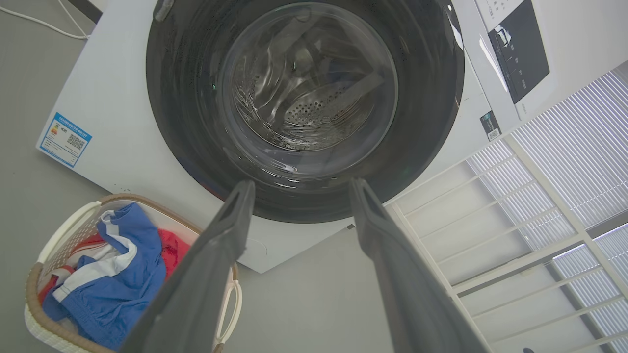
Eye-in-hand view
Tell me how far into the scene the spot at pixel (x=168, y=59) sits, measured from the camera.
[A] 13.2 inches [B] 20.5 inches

A

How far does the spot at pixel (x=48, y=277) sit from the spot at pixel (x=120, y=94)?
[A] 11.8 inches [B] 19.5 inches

A

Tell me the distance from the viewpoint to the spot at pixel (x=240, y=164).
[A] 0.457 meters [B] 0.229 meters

A

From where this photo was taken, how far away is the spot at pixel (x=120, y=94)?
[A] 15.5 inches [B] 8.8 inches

A

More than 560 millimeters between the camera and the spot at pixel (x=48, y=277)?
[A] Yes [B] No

B

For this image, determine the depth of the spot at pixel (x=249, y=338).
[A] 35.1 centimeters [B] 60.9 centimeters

B

